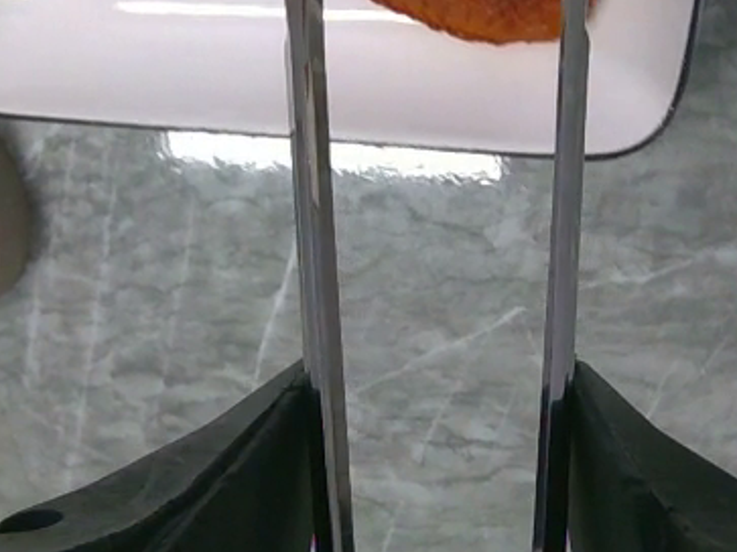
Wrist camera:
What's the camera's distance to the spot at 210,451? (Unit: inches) Around 4 in.
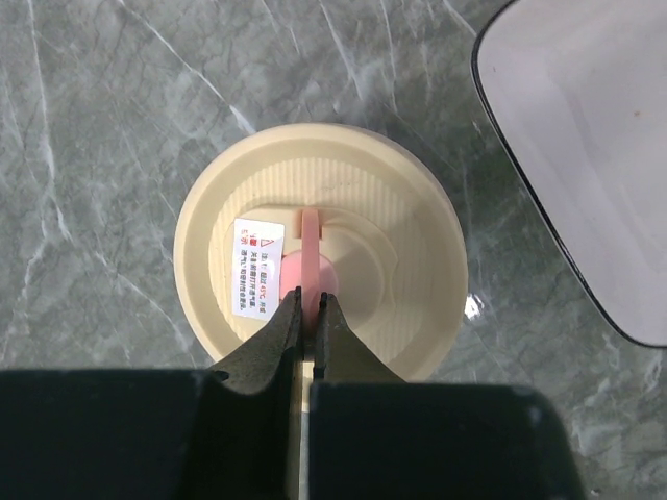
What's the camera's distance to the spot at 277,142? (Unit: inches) Around 6 in.
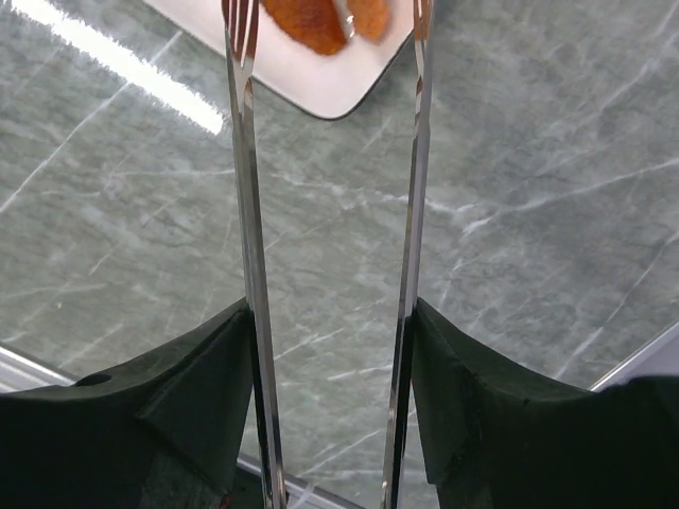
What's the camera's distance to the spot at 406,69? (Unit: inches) Around 10 in.
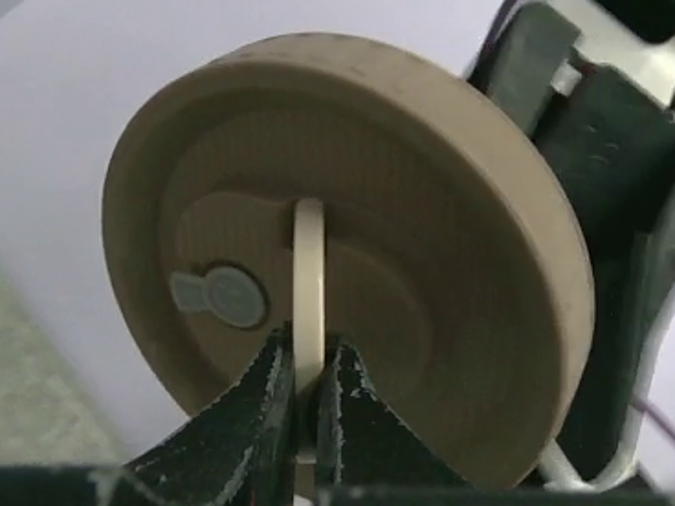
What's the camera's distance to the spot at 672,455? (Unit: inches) Around 34 in.
